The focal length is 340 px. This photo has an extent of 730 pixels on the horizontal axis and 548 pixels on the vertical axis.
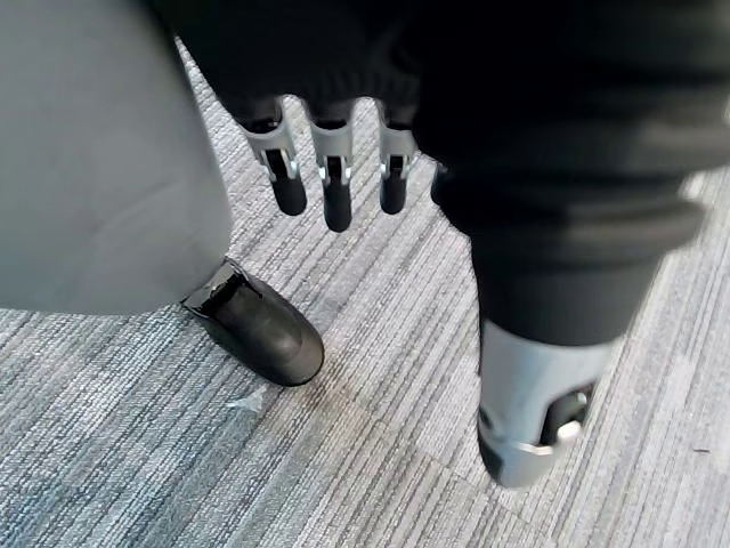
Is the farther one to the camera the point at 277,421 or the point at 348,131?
the point at 277,421

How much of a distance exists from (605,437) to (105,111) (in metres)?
0.527

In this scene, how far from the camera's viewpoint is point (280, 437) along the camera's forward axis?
0.324m

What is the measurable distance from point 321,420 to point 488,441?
0.287m

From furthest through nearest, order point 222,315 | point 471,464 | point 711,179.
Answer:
point 711,179 → point 471,464 → point 222,315

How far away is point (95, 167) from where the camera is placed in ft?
0.240

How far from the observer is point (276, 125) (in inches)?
4.64

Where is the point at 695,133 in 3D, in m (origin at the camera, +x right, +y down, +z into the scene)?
(0.040, -0.019, 0.043)

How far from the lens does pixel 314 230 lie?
37.9 cm

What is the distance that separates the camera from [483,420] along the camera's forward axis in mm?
78

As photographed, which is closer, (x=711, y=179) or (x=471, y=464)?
(x=471, y=464)

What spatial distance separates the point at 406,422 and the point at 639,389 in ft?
1.041

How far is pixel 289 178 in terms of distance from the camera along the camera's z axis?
16.1cm

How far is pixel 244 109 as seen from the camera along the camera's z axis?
0.094 metres

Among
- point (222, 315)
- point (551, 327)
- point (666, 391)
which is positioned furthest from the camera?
point (666, 391)

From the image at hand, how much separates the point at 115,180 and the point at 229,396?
0.284 metres

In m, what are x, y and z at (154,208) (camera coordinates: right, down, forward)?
(-0.058, -0.020, 0.092)

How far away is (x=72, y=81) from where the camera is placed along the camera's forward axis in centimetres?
6.0

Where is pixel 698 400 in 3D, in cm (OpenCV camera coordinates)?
(43.3, 15.6, 46.4)

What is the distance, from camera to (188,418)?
1.019ft

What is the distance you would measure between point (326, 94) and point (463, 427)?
1.224 ft

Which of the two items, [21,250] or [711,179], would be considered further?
[711,179]

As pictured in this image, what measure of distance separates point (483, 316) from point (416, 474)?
0.340 m
